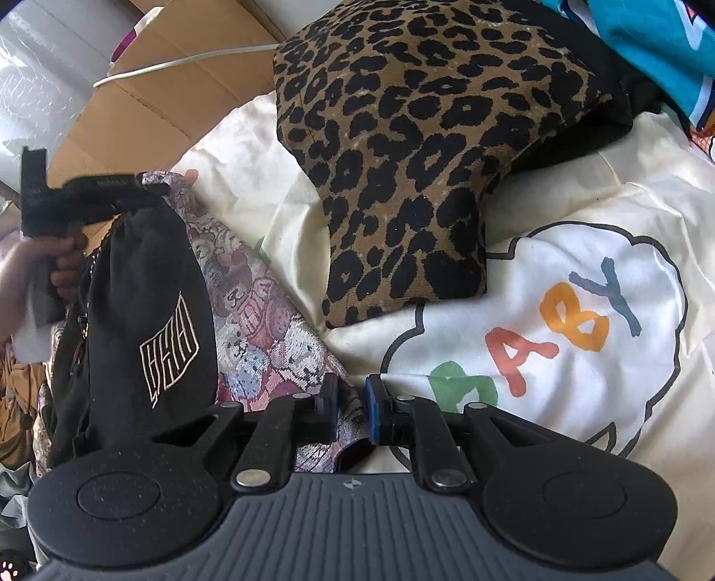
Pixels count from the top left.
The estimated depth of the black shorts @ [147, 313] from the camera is 11.6 inches.
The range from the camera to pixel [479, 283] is 5.7 inches.
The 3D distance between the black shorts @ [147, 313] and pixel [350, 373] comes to 9.5 inches.
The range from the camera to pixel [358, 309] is 6.8 inches.
